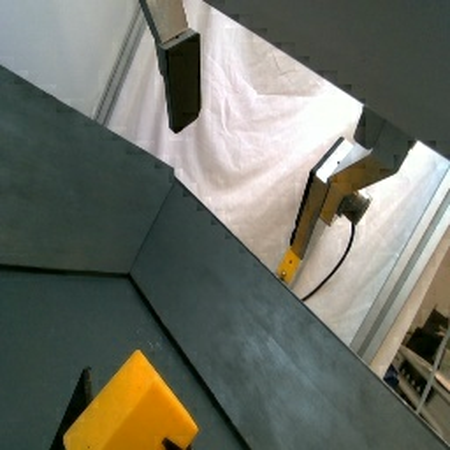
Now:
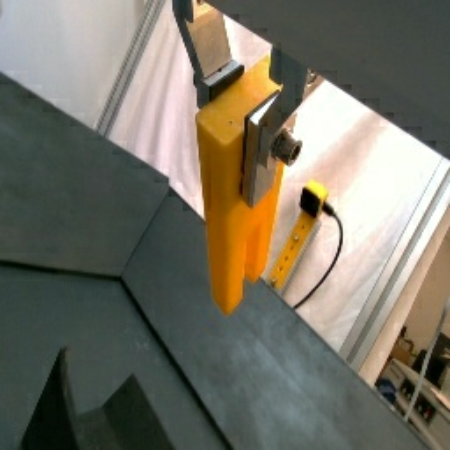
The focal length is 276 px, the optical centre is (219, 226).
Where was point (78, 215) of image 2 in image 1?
[85, 213]
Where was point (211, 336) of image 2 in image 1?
[224, 334]
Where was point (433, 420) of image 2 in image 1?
[431, 401]
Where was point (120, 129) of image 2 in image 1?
[120, 115]
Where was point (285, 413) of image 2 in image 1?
[300, 411]
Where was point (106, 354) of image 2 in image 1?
[120, 358]
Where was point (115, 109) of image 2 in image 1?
[114, 95]
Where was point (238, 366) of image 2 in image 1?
[251, 364]
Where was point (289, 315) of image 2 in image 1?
[301, 310]
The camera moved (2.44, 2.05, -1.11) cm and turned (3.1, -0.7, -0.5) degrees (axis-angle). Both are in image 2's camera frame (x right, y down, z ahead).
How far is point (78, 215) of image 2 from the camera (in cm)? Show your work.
Match in image 1: (85, 213)
Lens distortion: small
Without the rotation = (85, 213) rotated by (-3.1, 0.7, 0.5) degrees = (89, 227)
Shift in y = 227 - 215 = 12 px
Pixels from centre = 227 - 226 = 1 px
Depth = (focal length * move down - pixels from centre * move ahead) / shift = (276 * 2.05 - 1 * (-1.11)) / 12 = (565.8 - (-1.11)) / 12 = 566.91 / 12 = 47.2 cm
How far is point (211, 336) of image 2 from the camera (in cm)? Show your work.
Match in image 1: (224, 334)
Lens distortion: small, but non-square pixels can throw off triangulation
Estimated depth: about 46.1 cm
